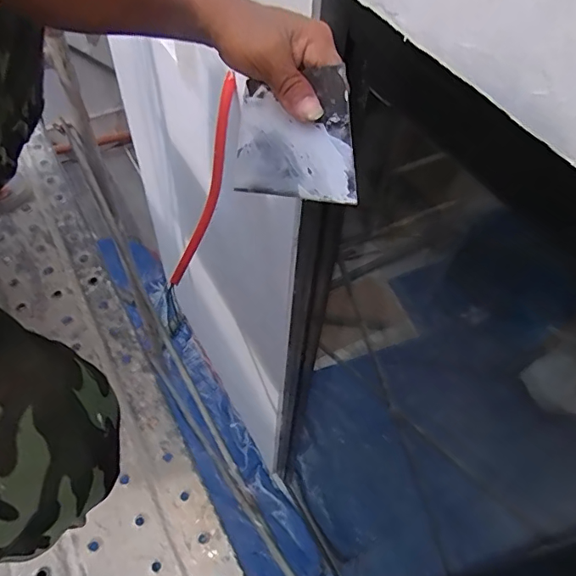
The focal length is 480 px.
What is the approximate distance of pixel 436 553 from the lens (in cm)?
211.2

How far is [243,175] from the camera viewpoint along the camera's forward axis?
1.479 feet

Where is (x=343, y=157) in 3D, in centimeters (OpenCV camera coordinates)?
(4.1, -9.7, 35.6)

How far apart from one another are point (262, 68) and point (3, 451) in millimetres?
293

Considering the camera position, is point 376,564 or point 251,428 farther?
point 251,428

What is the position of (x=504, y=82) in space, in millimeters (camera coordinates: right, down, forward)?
(162, -153, 359)

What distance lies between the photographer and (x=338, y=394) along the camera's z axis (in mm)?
2734

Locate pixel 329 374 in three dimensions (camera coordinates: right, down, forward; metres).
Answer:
(0.240, 0.500, 2.783)

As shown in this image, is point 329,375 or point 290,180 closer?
point 290,180

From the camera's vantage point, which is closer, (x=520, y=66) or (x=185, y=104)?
(x=520, y=66)

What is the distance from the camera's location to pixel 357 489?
2379 mm

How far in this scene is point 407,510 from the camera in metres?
2.286

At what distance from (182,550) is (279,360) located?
2.846ft

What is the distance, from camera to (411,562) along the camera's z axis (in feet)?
6.860

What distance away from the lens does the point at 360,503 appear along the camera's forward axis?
2326mm

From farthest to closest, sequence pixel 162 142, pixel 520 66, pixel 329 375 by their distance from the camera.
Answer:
pixel 329 375
pixel 162 142
pixel 520 66

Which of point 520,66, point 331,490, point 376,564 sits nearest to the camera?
point 520,66

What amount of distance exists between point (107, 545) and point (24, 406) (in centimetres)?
37.3

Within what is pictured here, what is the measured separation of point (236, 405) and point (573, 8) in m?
2.626

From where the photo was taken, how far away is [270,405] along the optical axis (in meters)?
1.728

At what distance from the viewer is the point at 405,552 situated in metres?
2.127

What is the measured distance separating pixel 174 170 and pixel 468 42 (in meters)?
1.473

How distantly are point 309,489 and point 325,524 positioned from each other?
0.608ft
